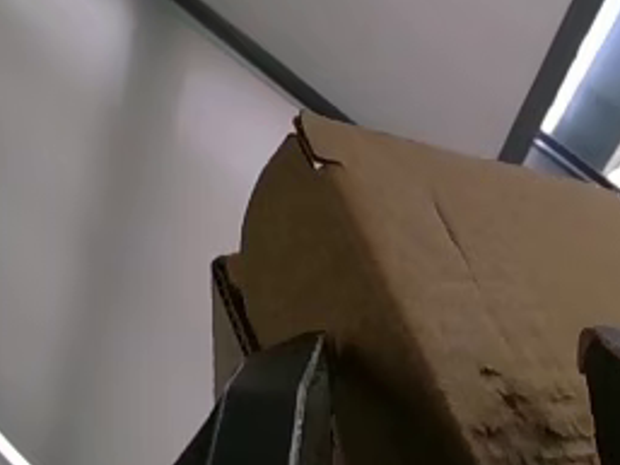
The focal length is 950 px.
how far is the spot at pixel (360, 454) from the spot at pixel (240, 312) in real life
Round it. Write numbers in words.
four centimetres
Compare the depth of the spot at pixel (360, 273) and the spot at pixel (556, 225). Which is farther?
the spot at pixel (556, 225)
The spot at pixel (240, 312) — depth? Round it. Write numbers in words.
thirteen centimetres
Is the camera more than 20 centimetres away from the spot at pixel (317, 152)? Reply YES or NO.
NO
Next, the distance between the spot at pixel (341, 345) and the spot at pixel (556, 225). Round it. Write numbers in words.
five centimetres
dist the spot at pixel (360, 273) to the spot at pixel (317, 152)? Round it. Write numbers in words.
two centimetres
